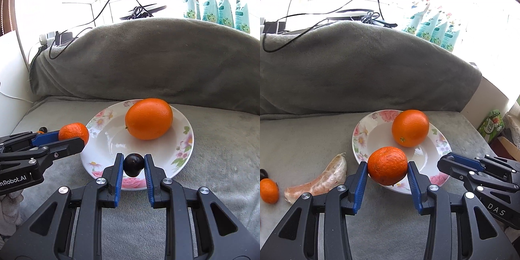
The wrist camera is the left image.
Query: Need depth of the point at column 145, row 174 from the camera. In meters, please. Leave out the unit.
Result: 0.102
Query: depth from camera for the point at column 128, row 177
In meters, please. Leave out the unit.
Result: 0.149
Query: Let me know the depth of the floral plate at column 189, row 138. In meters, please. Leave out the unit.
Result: 0.164
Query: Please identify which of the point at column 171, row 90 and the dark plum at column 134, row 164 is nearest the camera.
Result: dark plum at column 134, row 164
